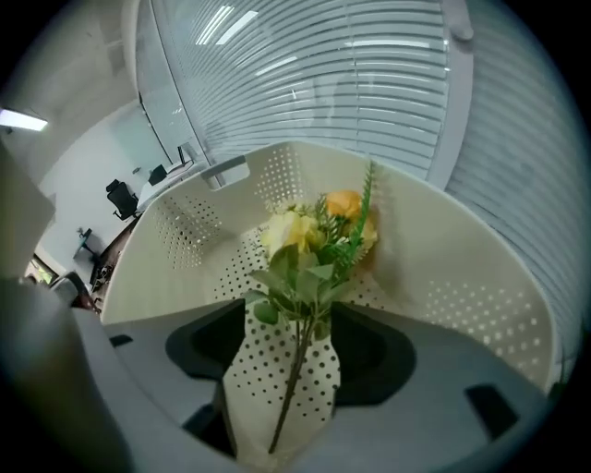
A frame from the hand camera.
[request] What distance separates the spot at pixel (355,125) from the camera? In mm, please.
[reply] 215
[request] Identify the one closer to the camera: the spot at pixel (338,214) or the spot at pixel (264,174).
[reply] spot at pixel (338,214)
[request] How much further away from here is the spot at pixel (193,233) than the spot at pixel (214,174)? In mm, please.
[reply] 33
